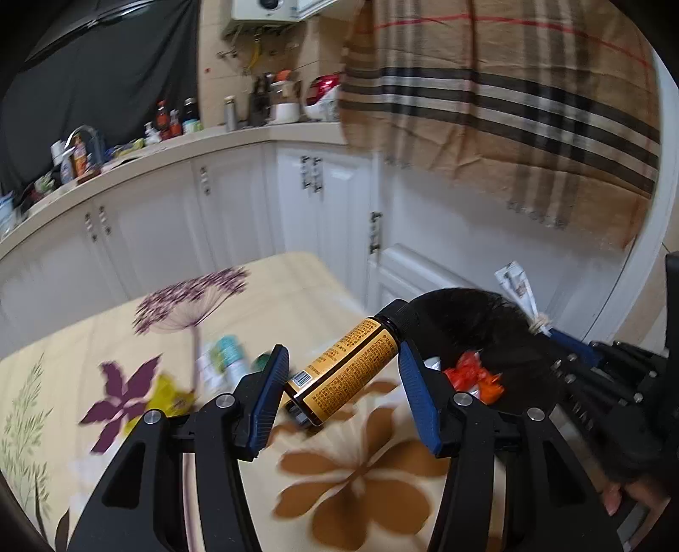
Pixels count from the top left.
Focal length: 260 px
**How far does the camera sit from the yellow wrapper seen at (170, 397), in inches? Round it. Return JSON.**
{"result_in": 6}

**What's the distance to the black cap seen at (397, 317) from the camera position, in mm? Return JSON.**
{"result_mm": 120}

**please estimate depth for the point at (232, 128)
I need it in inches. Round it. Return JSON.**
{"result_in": 45}

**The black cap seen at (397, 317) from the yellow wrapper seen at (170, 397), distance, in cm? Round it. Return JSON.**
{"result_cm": 18}

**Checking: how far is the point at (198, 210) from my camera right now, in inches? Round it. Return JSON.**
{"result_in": 35}

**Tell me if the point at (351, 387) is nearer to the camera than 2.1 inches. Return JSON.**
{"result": false}

